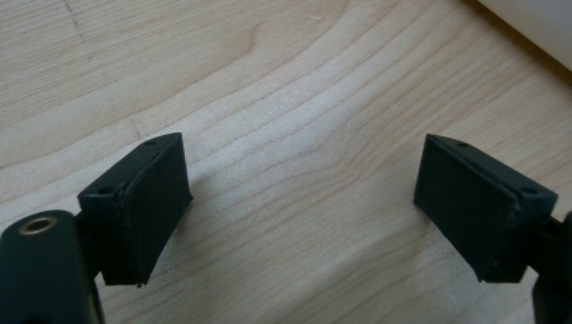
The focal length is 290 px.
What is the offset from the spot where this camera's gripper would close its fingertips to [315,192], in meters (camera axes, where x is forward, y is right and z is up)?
(0.005, 0.006, -0.016)

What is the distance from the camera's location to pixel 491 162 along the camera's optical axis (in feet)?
0.26

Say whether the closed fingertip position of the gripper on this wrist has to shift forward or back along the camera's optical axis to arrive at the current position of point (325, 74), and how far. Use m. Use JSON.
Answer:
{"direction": "forward", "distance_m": 0.024}

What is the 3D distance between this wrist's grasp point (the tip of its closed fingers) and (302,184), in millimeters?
15

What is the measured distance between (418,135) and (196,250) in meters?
0.10

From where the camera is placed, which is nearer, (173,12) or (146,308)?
(146,308)

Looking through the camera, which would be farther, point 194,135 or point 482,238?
point 194,135

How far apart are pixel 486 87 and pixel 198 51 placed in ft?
0.43

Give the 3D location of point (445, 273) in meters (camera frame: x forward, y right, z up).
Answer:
(0.105, 0.057, -0.040)

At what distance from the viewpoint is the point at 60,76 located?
127mm

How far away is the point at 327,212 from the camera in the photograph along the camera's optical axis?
111 millimetres

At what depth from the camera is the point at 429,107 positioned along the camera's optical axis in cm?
12.8

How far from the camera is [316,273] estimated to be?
0.337ft

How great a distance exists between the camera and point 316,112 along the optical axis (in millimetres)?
125

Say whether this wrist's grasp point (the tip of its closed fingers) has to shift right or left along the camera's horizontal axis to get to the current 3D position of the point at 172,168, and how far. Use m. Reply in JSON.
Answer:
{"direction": "left", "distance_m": 0.038}

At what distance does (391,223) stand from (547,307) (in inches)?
1.98

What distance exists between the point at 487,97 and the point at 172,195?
0.14 meters

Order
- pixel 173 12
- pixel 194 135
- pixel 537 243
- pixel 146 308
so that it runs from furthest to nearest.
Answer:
1. pixel 173 12
2. pixel 194 135
3. pixel 146 308
4. pixel 537 243

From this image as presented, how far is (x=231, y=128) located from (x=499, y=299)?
11.7 centimetres

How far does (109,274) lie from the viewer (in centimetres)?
6.9

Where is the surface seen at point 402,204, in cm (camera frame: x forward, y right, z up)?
(11.3, 4.5, -1.6)

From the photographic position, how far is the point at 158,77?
0.13 metres

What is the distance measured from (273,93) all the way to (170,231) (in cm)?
7.1

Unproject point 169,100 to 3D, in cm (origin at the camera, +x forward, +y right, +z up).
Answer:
(12.5, -5.0, 2.6)

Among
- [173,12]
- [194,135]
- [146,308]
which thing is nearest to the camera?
[146,308]

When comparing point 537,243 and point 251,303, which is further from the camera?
point 251,303

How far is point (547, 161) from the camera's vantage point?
0.12 m
